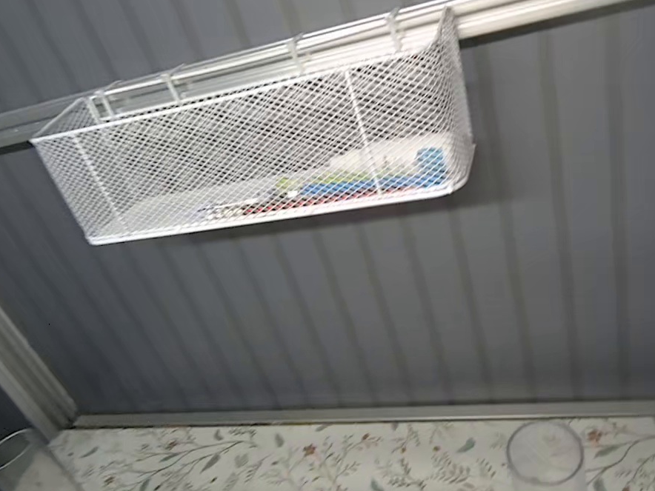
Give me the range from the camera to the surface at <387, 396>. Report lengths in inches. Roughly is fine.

About 28 inches

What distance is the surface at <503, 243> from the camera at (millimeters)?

About 532 millimeters

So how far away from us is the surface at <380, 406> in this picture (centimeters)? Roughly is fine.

About 73 centimeters

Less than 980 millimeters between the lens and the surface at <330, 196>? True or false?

True

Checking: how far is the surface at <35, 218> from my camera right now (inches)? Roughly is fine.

About 30 inches

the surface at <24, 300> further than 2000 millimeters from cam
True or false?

False

